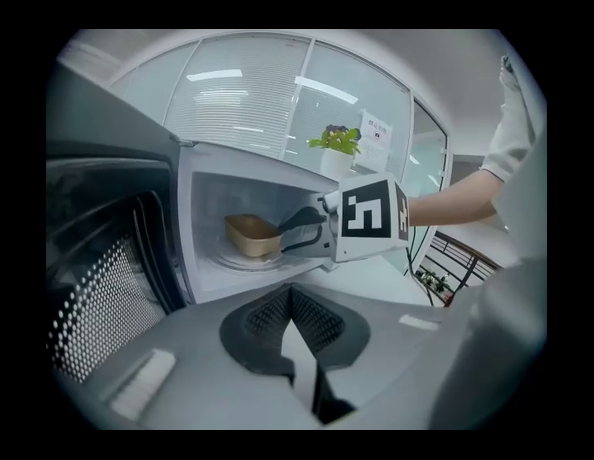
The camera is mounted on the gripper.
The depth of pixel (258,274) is 0.225 meters.
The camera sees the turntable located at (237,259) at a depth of 0.245 meters.
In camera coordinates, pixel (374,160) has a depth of 0.822 meters.
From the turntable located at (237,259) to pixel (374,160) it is 1.133 meters.
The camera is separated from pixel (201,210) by 0.315 meters.
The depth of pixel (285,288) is 0.097 meters.
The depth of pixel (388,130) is 0.736 meters.
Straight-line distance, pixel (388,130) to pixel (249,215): 1.287 meters.
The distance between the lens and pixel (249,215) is 0.382 meters.
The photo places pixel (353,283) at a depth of 0.332 meters.
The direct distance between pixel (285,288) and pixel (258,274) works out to 0.148 meters.
